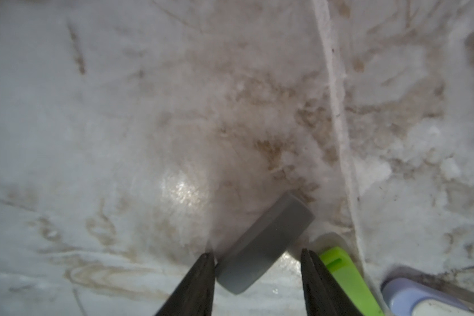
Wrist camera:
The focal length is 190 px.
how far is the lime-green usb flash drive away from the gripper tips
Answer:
3.7 cm
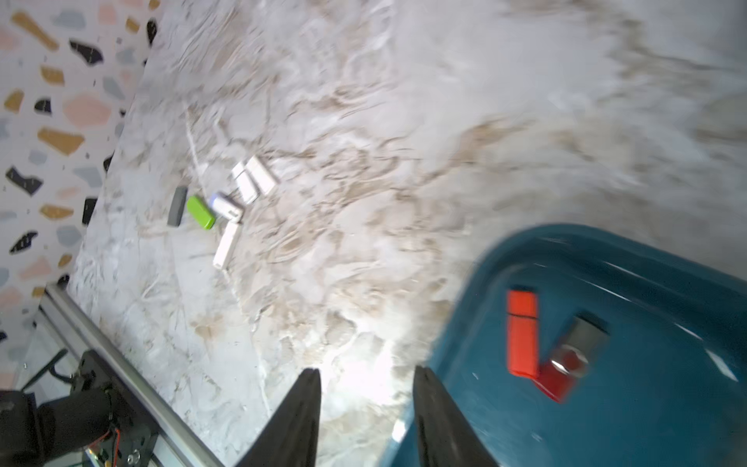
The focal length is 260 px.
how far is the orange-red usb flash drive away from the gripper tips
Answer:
14.4 cm
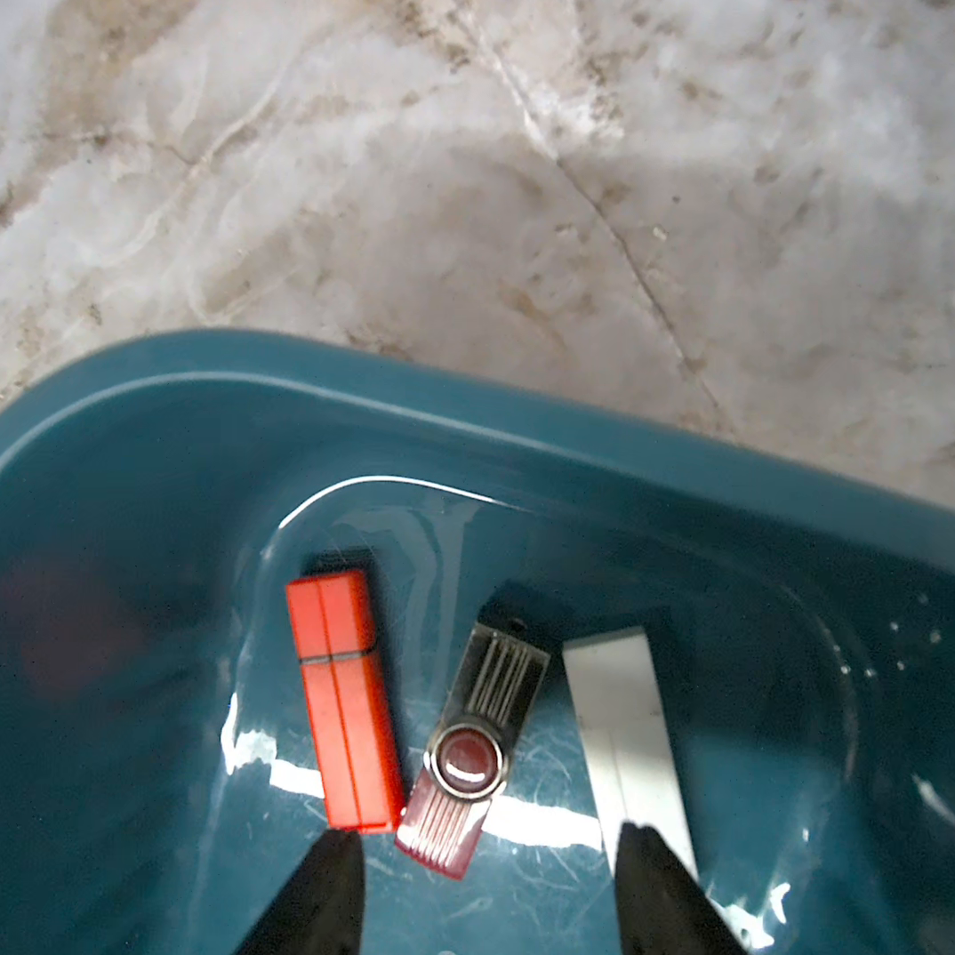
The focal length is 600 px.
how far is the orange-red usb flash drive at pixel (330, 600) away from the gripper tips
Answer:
6.0 cm
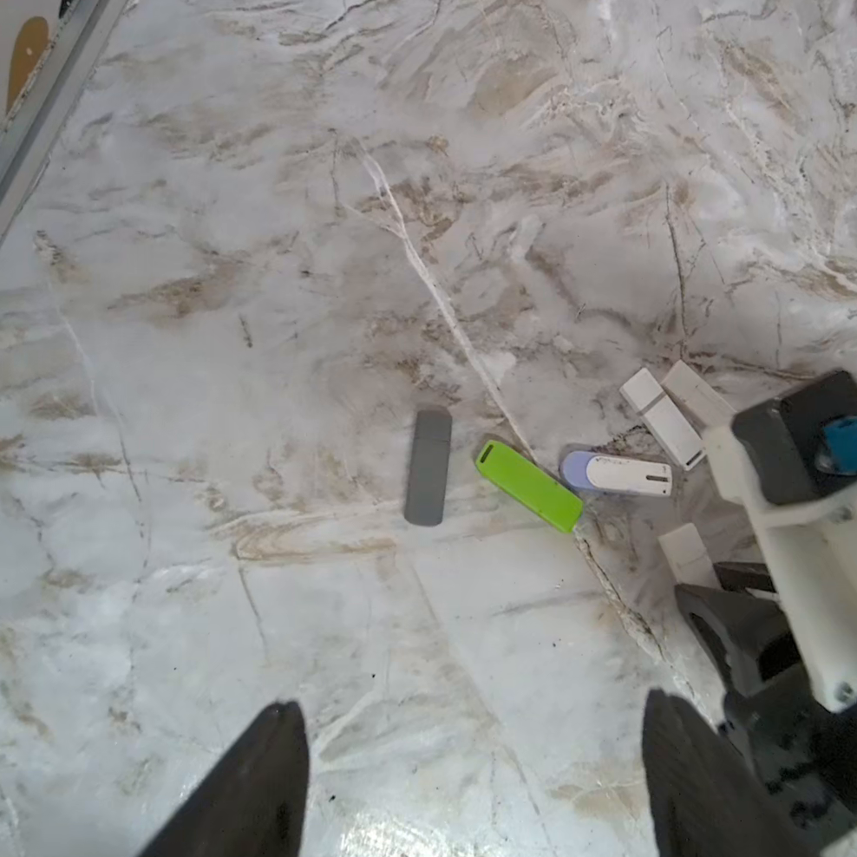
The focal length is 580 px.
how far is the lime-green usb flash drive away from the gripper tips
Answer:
19.8 cm
